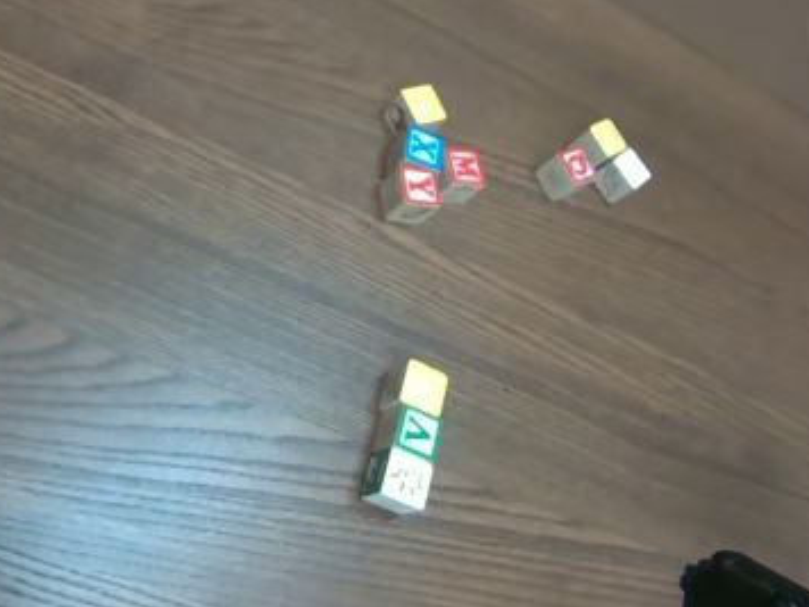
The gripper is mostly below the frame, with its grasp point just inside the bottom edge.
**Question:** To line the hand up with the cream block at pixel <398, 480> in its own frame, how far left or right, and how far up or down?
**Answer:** Right: 0.059 metres; down: 0.204 metres

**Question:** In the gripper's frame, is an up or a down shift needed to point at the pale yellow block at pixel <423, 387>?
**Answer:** Down

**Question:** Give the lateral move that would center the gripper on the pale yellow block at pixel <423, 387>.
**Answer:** Right: 0.078 metres

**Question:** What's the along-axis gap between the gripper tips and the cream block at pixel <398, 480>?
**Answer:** 0.288 metres

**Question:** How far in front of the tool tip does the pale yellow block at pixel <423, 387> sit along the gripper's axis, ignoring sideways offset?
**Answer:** 0.334 metres

